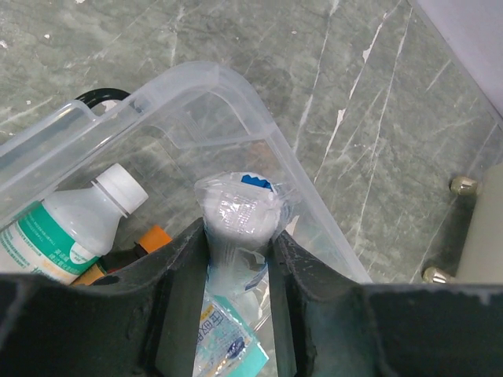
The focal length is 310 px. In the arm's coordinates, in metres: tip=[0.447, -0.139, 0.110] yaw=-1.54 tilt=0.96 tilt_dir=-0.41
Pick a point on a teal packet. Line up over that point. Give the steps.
Teal packet: at (229, 349)
Where the gripper would land: (187, 211)
Error right in the image ~ 0.016 m
Error up in the image ~ -0.094 m
Image right, in the arm's axes = (cos(yaw), sin(yaw)) = (cos(-1.54), sin(-1.54)) = (0.031, -1.000)
Image up, in the arm's axes = (-sin(yaw), cos(yaw)) = (1.000, 0.031)
Move = error right * image right + error up * image up = 0.016 * (0.031, -1.000) + (-0.094) * (1.000, 0.031) = (-0.094, -0.019) m
Target = tip + move = (0.447, -0.139) + (-0.094, -0.019) = (0.353, -0.158) m
Distance to move = sqrt((-0.094)**2 + (-0.019)**2) = 0.096 m
Lined up already (within 0.02 m)? 0.096 >= 0.02, so no
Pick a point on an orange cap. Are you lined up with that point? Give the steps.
Orange cap: at (156, 237)
Where the gripper would land: (187, 211)
Error right in the image ~ -0.031 m
Error up in the image ~ -0.012 m
Image right, in the arm's axes = (cos(yaw), sin(yaw)) = (cos(-1.54), sin(-1.54)) = (0.031, -1.000)
Image up, in the arm's axes = (-sin(yaw), cos(yaw)) = (1.000, 0.031)
Move = error right * image right + error up * image up = -0.031 * (0.031, -1.000) + (-0.012) * (1.000, 0.031) = (-0.013, 0.031) m
Target = tip + move = (0.447, -0.139) + (-0.013, 0.031) = (0.434, -0.108) m
Distance to move = sqrt((-0.013)**2 + 0.031**2) = 0.034 m
Lined up (within 0.02 m)? 0.034 >= 0.02, so no
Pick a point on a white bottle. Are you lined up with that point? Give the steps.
White bottle: at (56, 241)
Where the gripper would land: (187, 211)
Error right in the image ~ -0.084 m
Error up in the image ~ -0.007 m
Image right, in the arm's axes = (cos(yaw), sin(yaw)) = (cos(-1.54), sin(-1.54)) = (0.031, -1.000)
Image up, in the arm's axes = (-sin(yaw), cos(yaw)) = (1.000, 0.031)
Move = error right * image right + error up * image up = -0.084 * (0.031, -1.000) + (-0.007) * (1.000, 0.031) = (-0.010, 0.084) m
Target = tip + move = (0.447, -0.139) + (-0.010, 0.084) = (0.437, -0.055) m
Distance to move = sqrt((-0.010)**2 + 0.084**2) = 0.085 m
Lined up (within 0.02 m)? 0.085 >= 0.02, so no
